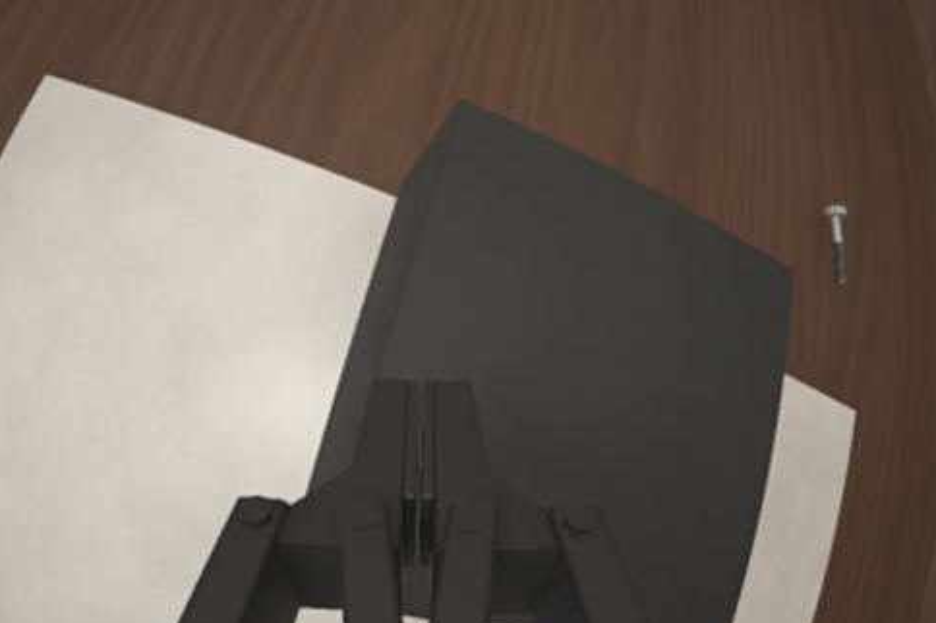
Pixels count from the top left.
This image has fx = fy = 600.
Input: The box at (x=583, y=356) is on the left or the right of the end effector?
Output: Right.
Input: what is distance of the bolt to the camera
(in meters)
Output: 0.269 m.
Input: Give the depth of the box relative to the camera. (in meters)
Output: 0.148 m.
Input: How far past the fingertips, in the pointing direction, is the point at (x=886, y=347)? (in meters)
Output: 0.145 m.
